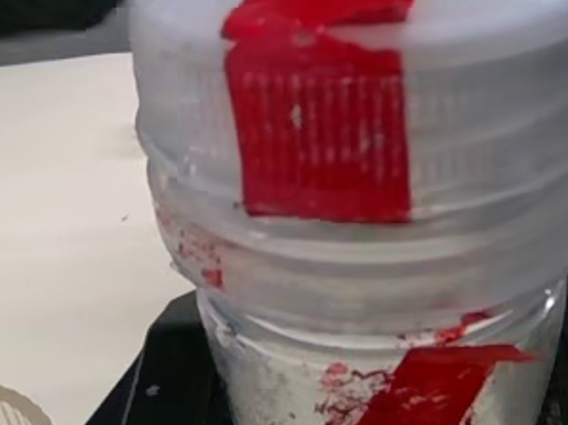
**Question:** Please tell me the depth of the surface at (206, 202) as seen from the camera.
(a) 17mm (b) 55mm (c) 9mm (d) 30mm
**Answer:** b

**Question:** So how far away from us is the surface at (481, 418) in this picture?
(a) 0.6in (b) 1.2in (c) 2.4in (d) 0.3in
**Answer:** c

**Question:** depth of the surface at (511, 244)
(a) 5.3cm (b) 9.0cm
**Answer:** a

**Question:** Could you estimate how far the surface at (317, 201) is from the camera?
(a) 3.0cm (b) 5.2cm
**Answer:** b

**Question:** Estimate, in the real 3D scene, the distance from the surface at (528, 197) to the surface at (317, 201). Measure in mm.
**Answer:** 15mm

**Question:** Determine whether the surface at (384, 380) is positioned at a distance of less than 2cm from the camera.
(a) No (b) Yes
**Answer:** a

